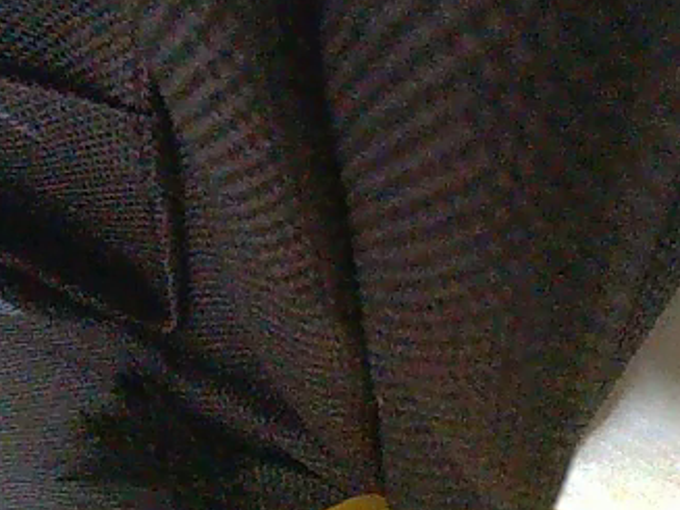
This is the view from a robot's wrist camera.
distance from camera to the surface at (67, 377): 13.0 centimeters
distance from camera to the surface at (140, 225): 10.4 centimeters
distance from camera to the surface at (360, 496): 9.1 centimeters
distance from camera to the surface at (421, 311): 6.1 centimeters
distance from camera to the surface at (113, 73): 9.2 centimeters
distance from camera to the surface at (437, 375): 6.3 centimeters
